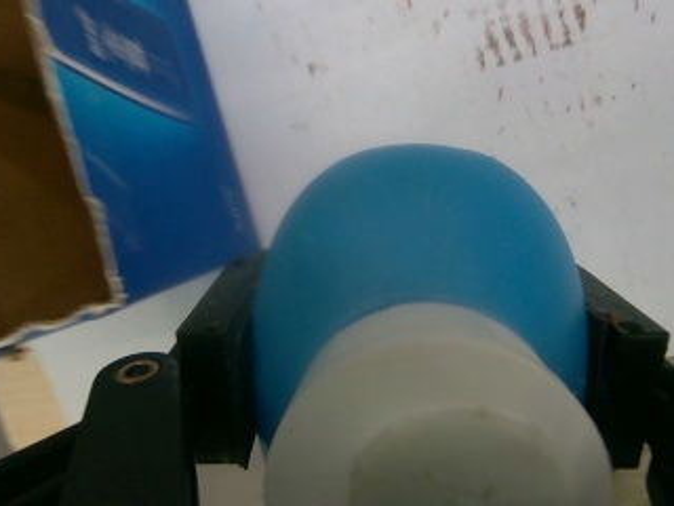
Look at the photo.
> Depth estimate for the blue bottle located at <418, 262>, please. [inches] Reply in plain English.
The camera is separated from the blue bottle located at <418, 262> by 2.9 inches.
> How far is the blue bottle located at <418, 262> away from pixel <201, 125>, in inches? Reply in plain English.
The straight-line distance between the blue bottle located at <418, 262> and pixel <201, 125> is 10.4 inches.
> Tell me how far into the scene pixel <62, 285> sits, measured from the camera. [inches] Reply in plain English.
Pixel <62, 285> lies at roughly 11.1 inches from the camera.
> How far does the camera sit from pixel <430, 199>, in inches? Reply in plain English.
The camera sees pixel <430, 199> at a depth of 3.1 inches.
> From this vantage point, how far off is pixel <201, 125>, in inches? Reply in plain English.
From the lens, pixel <201, 125> is about 11.9 inches away.
> How long would a straight line from pixel <62, 285> to pixel <125, 273> be, in inches? Reply in plain English.
The estimated distance from pixel <125, 273> to pixel <62, 285> is 4.3 inches.
> How much distance separates the camera from pixel <603, 355>, in inches? Reply in plain English.
The depth at pixel <603, 355> is 3.1 inches.
> Depth reading at pixel <415, 270>, in inches? Reply in plain English.
The camera sees pixel <415, 270> at a depth of 2.9 inches.
